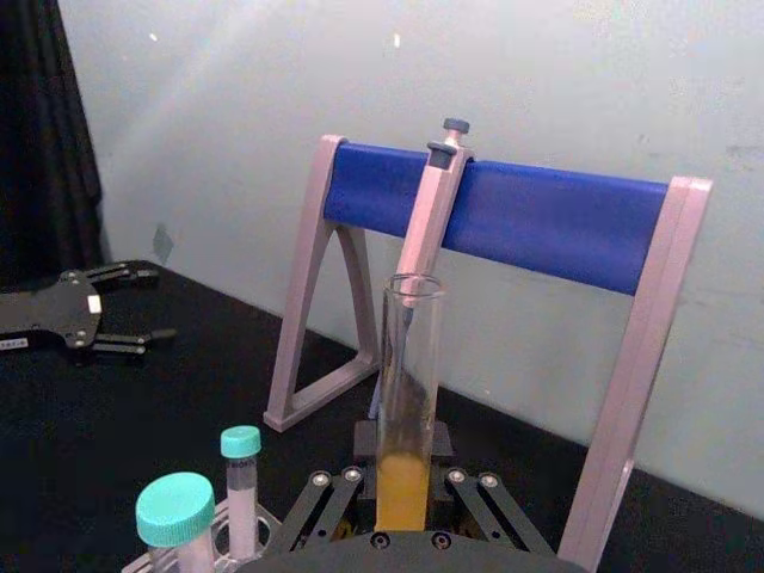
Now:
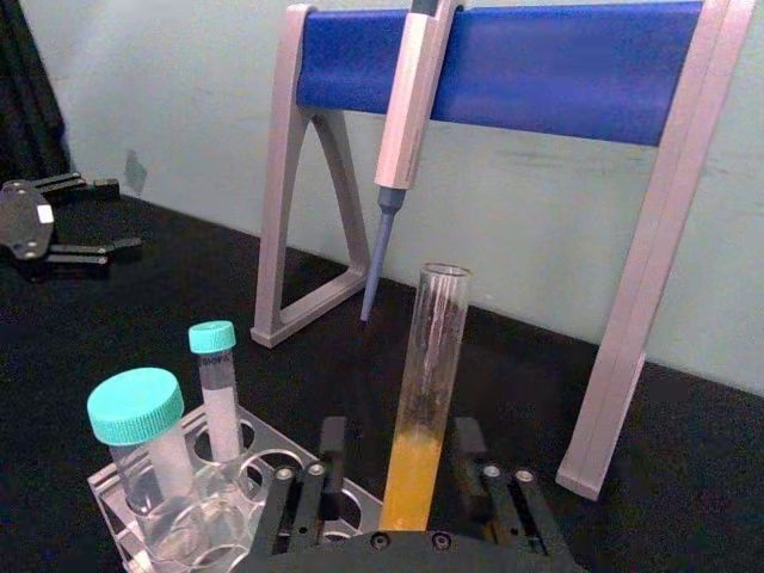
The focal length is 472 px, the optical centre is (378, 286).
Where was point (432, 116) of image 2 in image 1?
[443, 244]
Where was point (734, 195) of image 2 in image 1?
[710, 324]
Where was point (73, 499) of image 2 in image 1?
out of view
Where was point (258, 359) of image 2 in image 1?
[268, 444]
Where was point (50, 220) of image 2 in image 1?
[98, 310]
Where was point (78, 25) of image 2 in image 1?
[129, 115]
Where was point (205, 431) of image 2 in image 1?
[226, 525]
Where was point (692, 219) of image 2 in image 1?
[674, 341]
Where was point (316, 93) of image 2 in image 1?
[342, 211]
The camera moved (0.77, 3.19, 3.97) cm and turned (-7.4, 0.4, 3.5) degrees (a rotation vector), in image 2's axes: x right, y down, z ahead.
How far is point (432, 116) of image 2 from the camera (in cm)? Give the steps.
Match in image 1: (443, 244)
Lens distortion: small
Without the rotation = (443, 244) rotated by (7.4, -0.4, -3.5) degrees = (436, 178)
Disparity in y = 178 − 116 = 62 px
Pixels from centre = 178 − 286 = -108 px
Depth = (focal length × move down − pixels from centre × move ahead) ÷ disparity = (472 × 3.19 − (-108) × 3.97) ÷ 62 = (1505.68 − (-428.76)) ÷ 62 = 1934.44 ÷ 62 = 31.2 cm
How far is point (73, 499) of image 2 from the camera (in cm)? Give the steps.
Match in image 1: out of view, so can't triangulate
Estimated depth ≈ 28.5 cm
